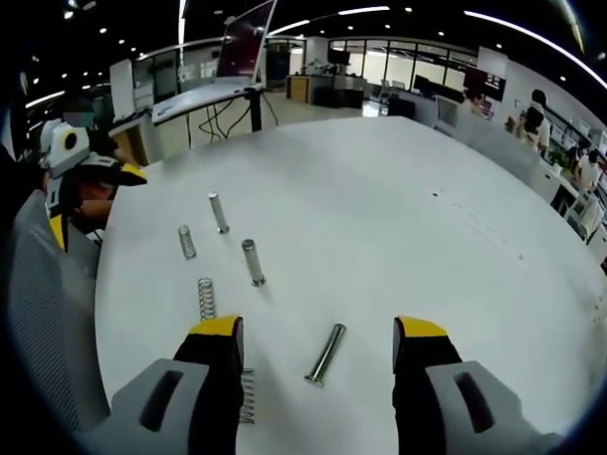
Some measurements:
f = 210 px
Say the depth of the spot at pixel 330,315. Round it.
0.19 m
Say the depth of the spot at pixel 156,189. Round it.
0.36 m
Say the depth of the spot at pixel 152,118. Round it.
0.31 m
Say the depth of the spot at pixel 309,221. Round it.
0.29 m
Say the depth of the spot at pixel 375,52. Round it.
3.68 m
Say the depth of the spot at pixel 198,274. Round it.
0.22 m
